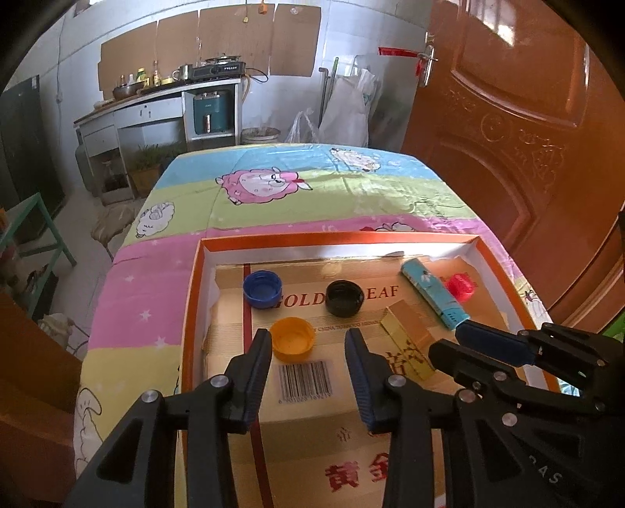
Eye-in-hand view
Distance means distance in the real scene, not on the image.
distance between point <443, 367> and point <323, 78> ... 2036 mm
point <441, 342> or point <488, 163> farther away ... point <488, 163>
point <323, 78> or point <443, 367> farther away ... point <323, 78>
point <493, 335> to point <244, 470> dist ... 171 mm
